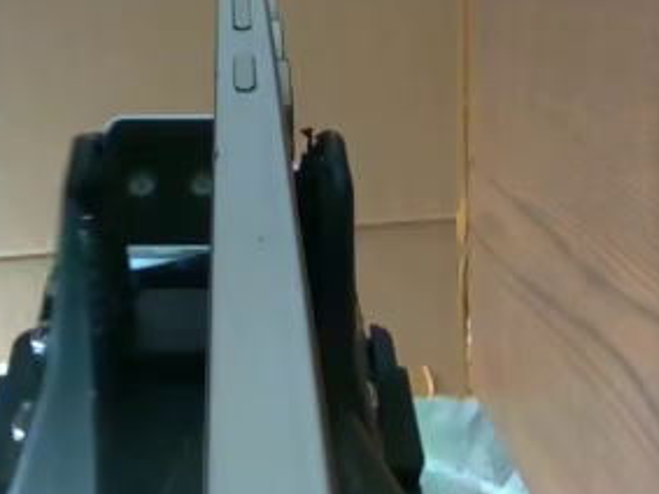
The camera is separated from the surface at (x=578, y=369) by 55.7 centimeters.
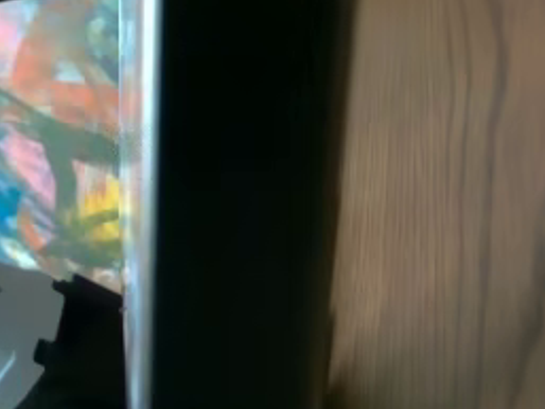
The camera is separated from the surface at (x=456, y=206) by 40.7 centimeters.
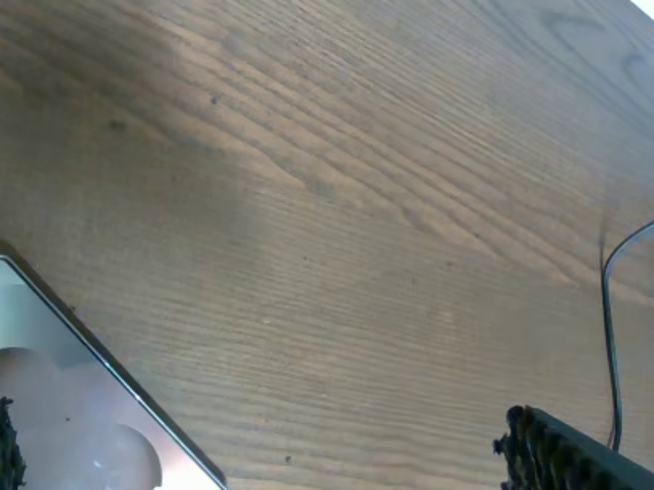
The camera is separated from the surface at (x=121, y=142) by 25.8 centimeters.
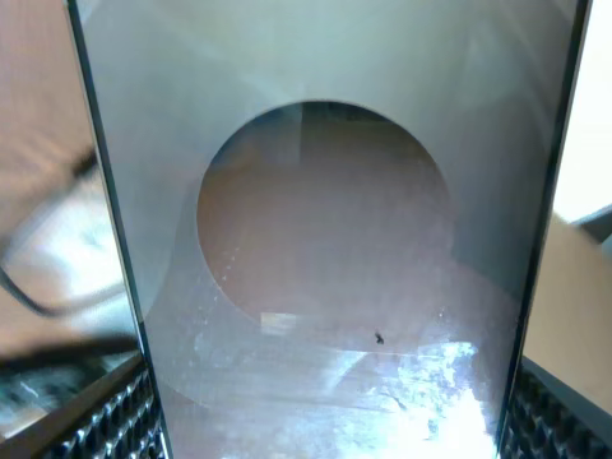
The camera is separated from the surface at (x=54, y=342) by 47.6 centimeters.
